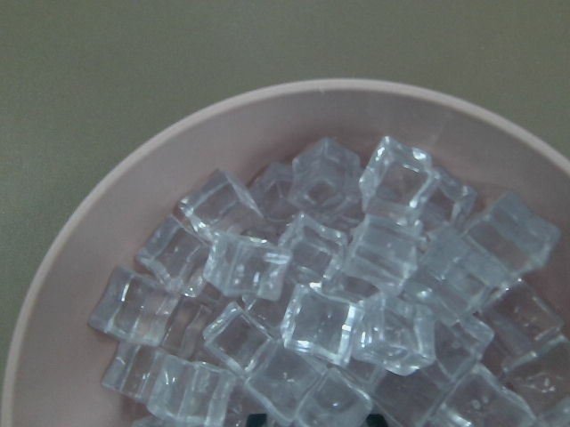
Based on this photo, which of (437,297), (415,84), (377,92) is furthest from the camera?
(415,84)

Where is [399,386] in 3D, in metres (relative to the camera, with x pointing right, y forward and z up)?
(0.042, 0.154, -0.064)

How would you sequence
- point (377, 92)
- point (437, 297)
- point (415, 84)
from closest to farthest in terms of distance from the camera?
point (377, 92) < point (437, 297) < point (415, 84)

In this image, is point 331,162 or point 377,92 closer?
point 377,92

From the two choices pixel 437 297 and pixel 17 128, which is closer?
pixel 437 297

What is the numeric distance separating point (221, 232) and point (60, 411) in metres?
0.08

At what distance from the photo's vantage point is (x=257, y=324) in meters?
0.15

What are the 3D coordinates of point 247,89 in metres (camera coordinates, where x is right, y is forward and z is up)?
(-0.021, 0.231, 0.071)

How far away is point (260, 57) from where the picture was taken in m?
0.23

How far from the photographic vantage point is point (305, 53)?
0.23 metres

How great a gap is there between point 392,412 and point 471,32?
19.8cm

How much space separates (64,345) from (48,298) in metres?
0.02

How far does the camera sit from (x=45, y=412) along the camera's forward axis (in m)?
0.13

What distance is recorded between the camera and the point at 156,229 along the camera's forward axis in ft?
0.51

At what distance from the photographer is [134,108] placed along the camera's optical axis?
233 millimetres

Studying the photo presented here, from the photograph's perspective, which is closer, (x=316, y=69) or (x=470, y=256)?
(x=470, y=256)

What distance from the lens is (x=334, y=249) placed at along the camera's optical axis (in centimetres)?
15.3

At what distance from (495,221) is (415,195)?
0.03 metres

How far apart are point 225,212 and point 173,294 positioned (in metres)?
0.04

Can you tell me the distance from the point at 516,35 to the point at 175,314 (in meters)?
0.23

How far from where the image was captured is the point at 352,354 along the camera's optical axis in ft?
0.49

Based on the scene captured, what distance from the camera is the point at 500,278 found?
0.14m

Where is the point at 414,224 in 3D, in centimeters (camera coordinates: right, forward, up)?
(4.6, 14.9, -0.3)
